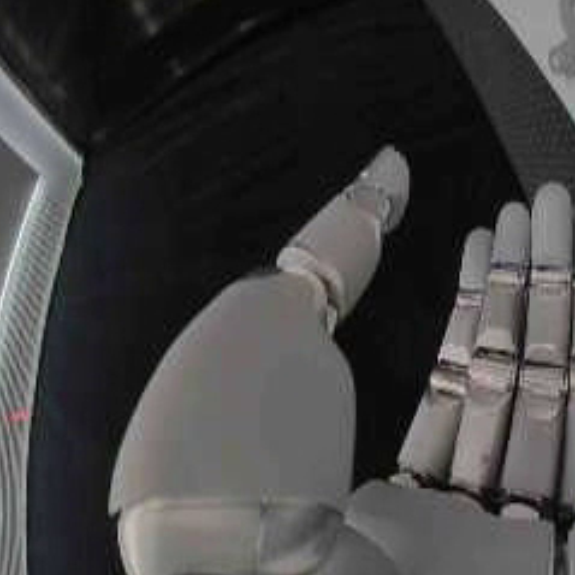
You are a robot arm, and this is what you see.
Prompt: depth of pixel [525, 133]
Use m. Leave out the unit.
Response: 0.24

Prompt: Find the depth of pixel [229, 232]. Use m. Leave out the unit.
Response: 0.98

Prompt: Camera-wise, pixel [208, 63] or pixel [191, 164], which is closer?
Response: pixel [191, 164]

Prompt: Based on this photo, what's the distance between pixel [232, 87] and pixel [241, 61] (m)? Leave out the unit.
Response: 0.14

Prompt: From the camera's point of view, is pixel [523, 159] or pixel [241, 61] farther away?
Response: pixel [241, 61]

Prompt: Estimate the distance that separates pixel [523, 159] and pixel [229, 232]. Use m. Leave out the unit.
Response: 0.83

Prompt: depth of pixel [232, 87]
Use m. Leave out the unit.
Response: 1.29

